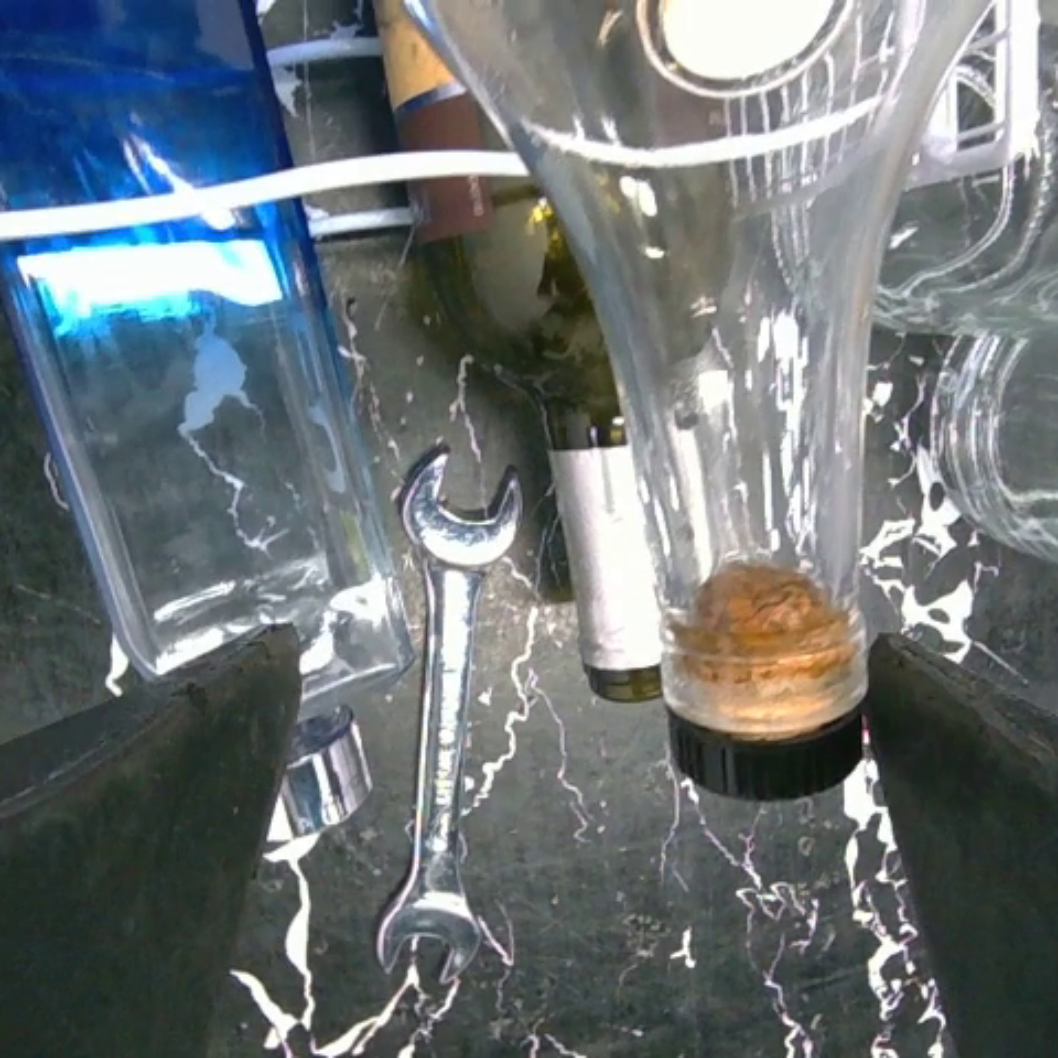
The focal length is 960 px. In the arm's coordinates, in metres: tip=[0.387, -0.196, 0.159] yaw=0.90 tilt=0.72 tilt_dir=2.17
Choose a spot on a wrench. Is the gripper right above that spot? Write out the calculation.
Wrench: pixel (463, 541)
Spot straight below the gripper: (467, 508)
Offset right in the image ≈ -0.001 m
Offset up in the image ≈ -0.010 m
Image right, in the arm's axes = (cos(yaw), sin(yaw)) = (cos(0.90), sin(0.90)) = (0.622, 0.783)
Image up, in the arm's axes = (-sin(yaw), cos(yaw)) = (-0.783, 0.622)
Move = offset right · image right + offset up · image up = -0.001 · (0.622, 0.783) + (-0.010) · (-0.783, 0.622) = (0.007, -0.007) m
New position = tip + move = (0.387, -0.196) + (0.007, -0.007) = (0.394, -0.203) m
Distance to move = √(0.007² + (-0.007)²) = 0.010 m
Lined up (within 0.02 m)? 0.010 < 0.02, so yes
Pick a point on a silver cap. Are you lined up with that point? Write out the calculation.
Silver cap: pixel (327, 772)
Spot straight below the gripper: (467, 508)
Offset right in the image ≈ -0.043 m
Offset up in the image ≈ -0.056 m
Image right, in the arm's axes = (cos(yaw), sin(yaw)) = (cos(0.90), sin(0.90)) = (0.622, 0.783)
Image up, in the arm's axes = (-sin(yaw), cos(yaw)) = (-0.783, 0.622)
Move = offset right · image right + offset up · image up = -0.043 · (0.622, 0.783) + (-0.056) · (-0.783, 0.622) = (0.017, -0.069) m
New position = tip + move = (0.387, -0.196) + (0.017, -0.069) = (0.404, -0.265) m
Distance to move = √(0.017² + (-0.069)²) = 0.071 m
Lined up (within 0.02 m)? 0.071 ≥ 0.02, so no
